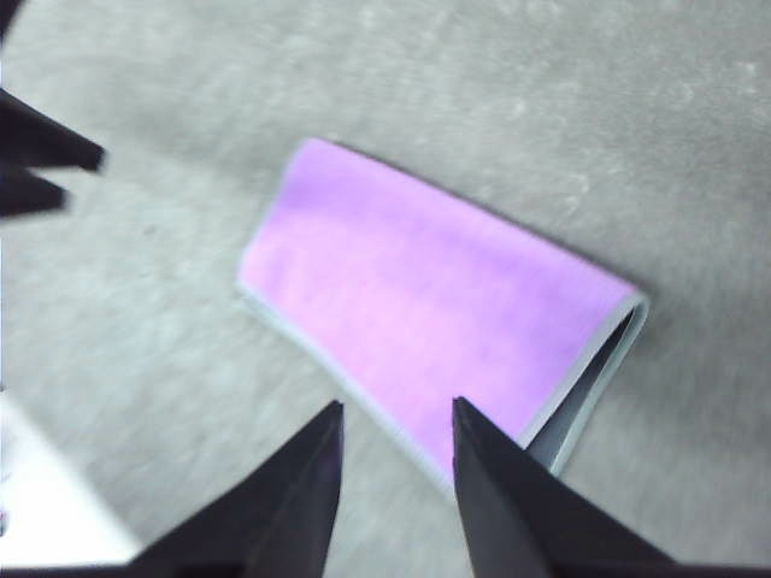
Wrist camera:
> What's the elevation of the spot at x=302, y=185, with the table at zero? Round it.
2 cm
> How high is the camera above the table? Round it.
27 cm
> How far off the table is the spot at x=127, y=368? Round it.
0 cm
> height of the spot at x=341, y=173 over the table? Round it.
2 cm
